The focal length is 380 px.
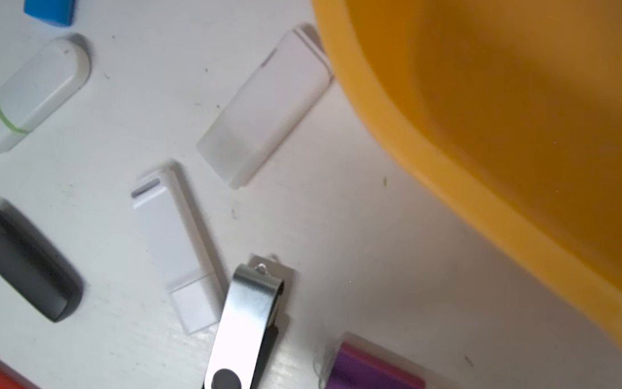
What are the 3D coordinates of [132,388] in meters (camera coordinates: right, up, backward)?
(-0.070, -0.072, -0.146)

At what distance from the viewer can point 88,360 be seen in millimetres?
151

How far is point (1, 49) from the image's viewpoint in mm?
161

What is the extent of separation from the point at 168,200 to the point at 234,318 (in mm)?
45

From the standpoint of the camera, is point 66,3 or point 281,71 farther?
point 66,3

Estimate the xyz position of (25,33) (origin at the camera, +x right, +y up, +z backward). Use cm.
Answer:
(-10.8, 5.6, -15.9)

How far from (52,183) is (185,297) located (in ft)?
0.23

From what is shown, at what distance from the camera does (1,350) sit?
0.16m

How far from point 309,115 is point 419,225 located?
0.165 ft

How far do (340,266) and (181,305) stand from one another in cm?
5.8

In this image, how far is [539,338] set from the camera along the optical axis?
0.12m

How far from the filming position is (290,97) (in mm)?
131

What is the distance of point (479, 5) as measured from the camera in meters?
0.12

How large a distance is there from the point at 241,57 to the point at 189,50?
0.02 meters

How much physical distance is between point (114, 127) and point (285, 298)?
87mm

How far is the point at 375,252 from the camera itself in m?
0.13

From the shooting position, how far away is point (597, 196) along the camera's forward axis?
0.11m

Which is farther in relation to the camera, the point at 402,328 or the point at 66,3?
the point at 66,3

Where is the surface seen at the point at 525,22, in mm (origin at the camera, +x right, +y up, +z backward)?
(64, 47, -119)

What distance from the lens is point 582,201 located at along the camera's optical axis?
11.3 centimetres

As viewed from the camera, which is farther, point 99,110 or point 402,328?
point 99,110
